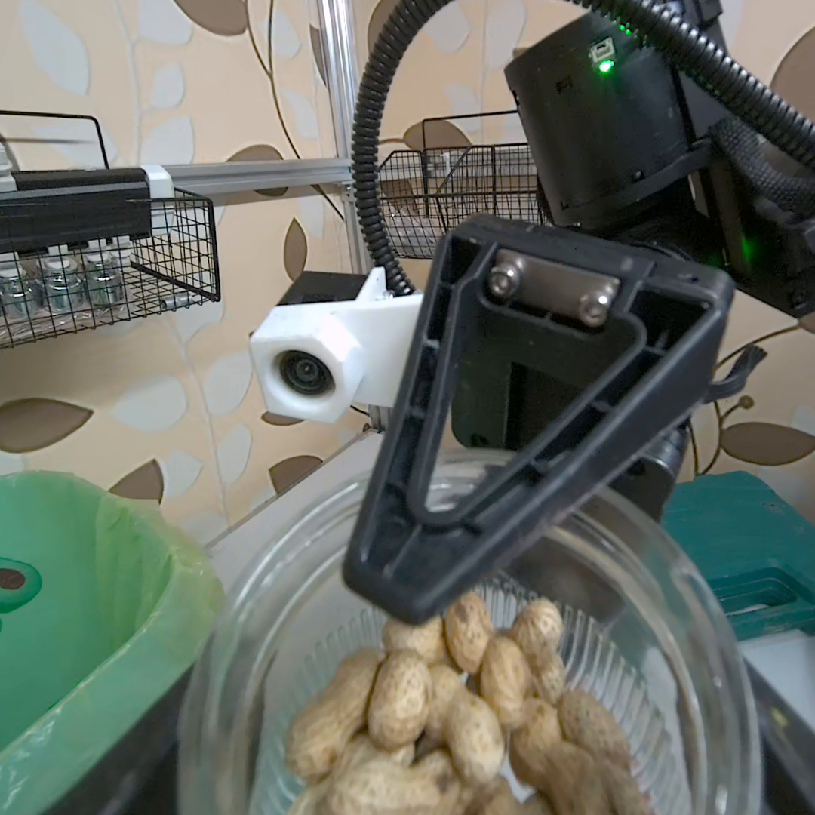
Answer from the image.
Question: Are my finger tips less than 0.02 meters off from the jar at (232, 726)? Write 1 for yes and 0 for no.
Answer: 0

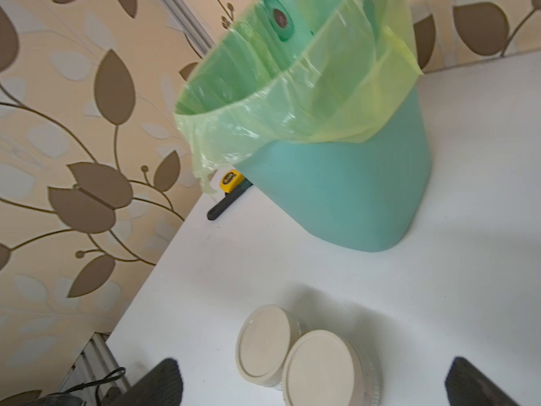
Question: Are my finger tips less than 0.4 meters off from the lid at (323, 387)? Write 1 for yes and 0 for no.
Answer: 1

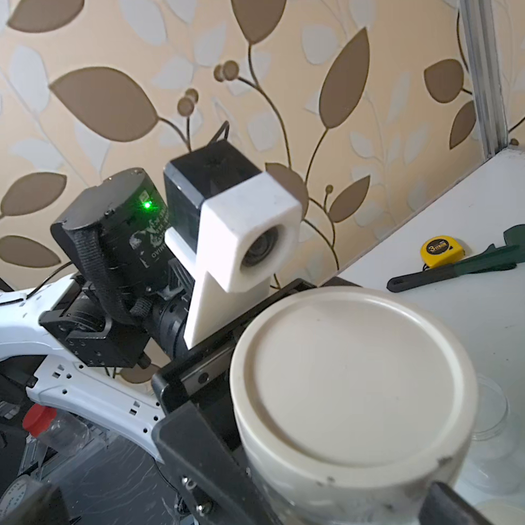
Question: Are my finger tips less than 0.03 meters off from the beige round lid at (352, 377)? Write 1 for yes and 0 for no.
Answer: 0

